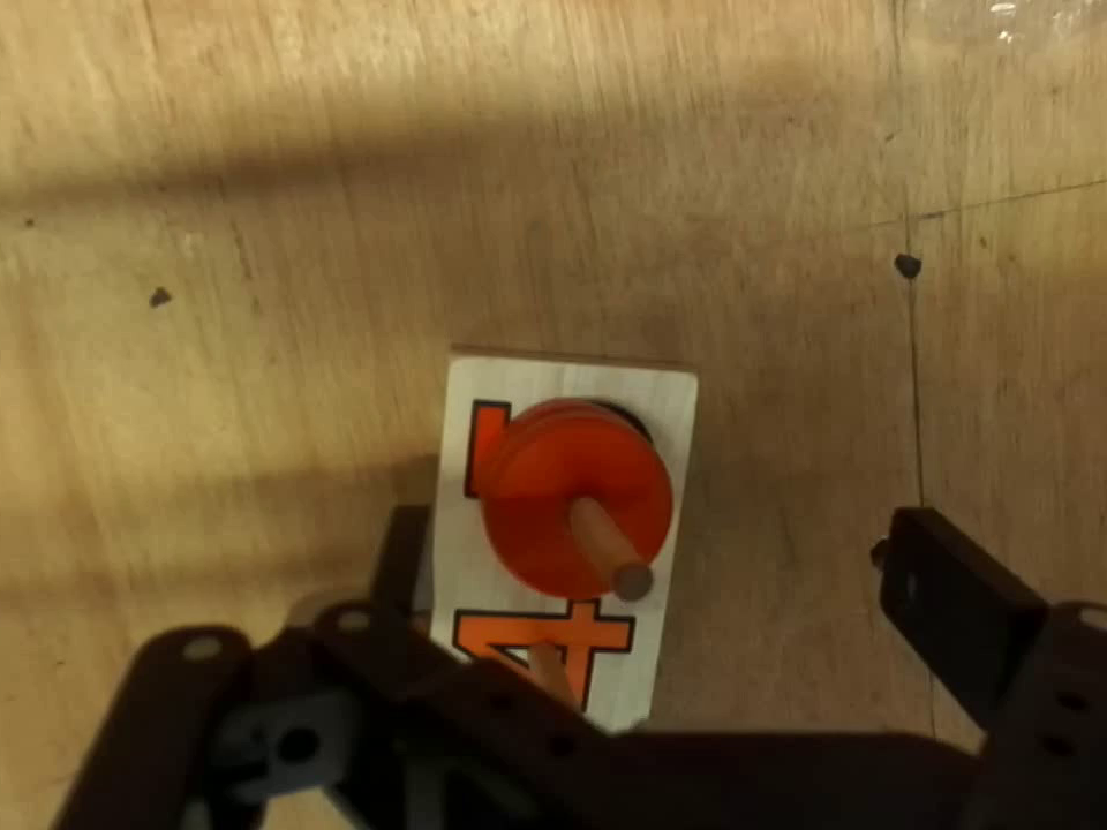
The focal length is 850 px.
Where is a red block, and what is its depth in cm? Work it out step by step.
Pixel: (575, 508)
Edges: (493, 549), (651, 445)
Span in the image = √((651 − 493)² + (549 − 445)²) = 189 px
Real span ≈ 4.0 cm
Depth = focal length × real span / span in the image = 850 × 4.0 / 189 = 18.0 cm
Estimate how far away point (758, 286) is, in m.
0.188
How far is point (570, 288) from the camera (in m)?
0.183
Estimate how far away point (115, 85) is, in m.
0.164
